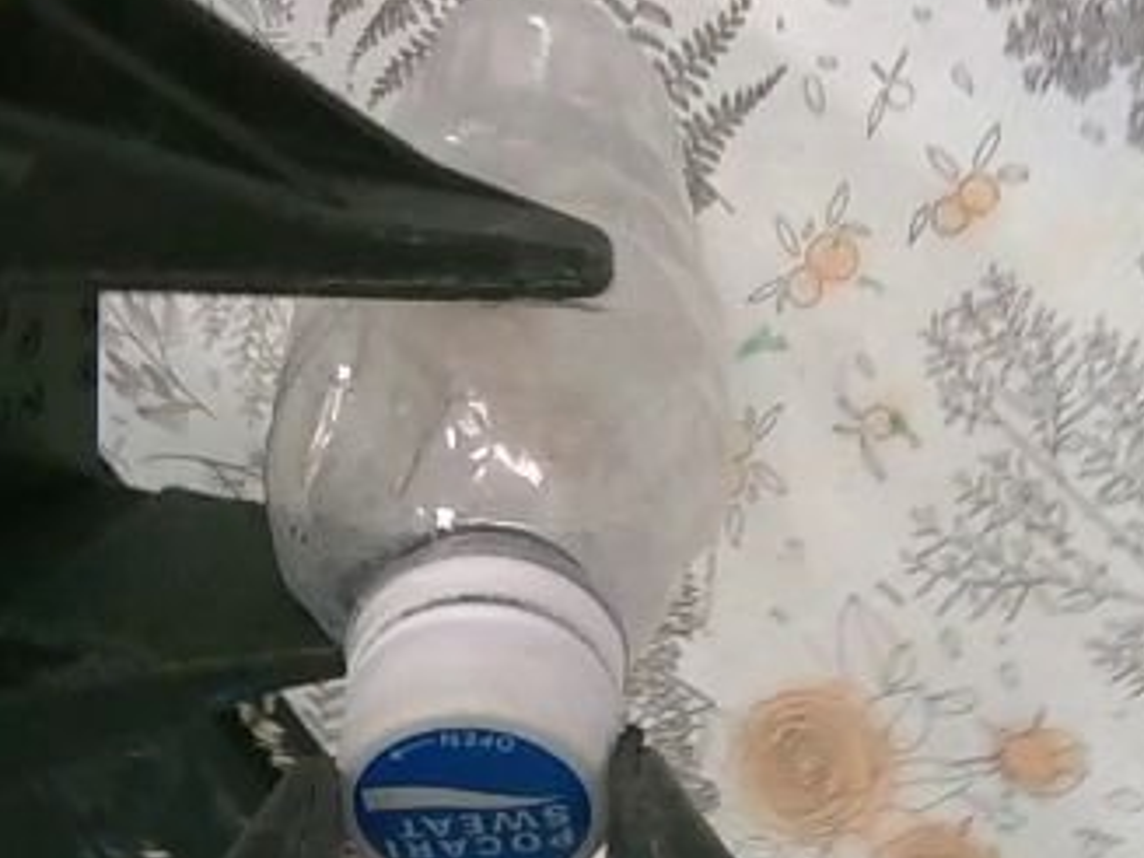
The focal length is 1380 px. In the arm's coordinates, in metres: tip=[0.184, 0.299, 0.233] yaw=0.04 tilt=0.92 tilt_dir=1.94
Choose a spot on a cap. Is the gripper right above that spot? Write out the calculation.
Cap: pixel (484, 656)
Where the gripper would land: (485, 780)
Offset right in the image ~ 0.004 m
Offset up in the image ~ 0.014 m
Image right, in the arm's axes = (cos(yaw), sin(yaw)) = (cos(0.04), sin(0.04)) = (0.999, 0.040)
Image up, in the arm's axes = (-sin(yaw), cos(yaw)) = (-0.040, 0.999)
Move = offset right * image right + offset up * image up = 0.004 * (0.999, 0.040) + 0.014 * (-0.040, 0.999) = (0.003, 0.014) m
Target = tip + move = (0.184, 0.299) + (0.003, 0.014) = (0.187, 0.313) m
Distance to move = sqrt(0.003**2 + 0.014**2) = 0.014 m
Lined up (within 0.02 m)? 0.014 < 0.02, so yes
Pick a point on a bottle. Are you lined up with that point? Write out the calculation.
Bottle: pixel (491, 474)
Where the gripper would land: (485, 780)
Offset right in the image ~ -0.006 m
Offset up in the image ~ 0.034 m
Image right, in the arm's axes = (cos(yaw), sin(yaw)) = (cos(0.04), sin(0.04)) = (0.999, 0.040)
Image up, in the arm's axes = (-sin(yaw), cos(yaw)) = (-0.040, 0.999)
Move = offset right * image right + offset up * image up = -0.006 * (0.999, 0.040) + 0.034 * (-0.040, 0.999) = (-0.007, 0.034) m
Target = tip + move = (0.184, 0.299) + (-0.007, 0.034) = (0.177, 0.333) m
Distance to move = sqrt((-0.007)**2 + 0.034**2) = 0.035 m
Lined up (within 0.02 m)? 0.035 >= 0.02, so no
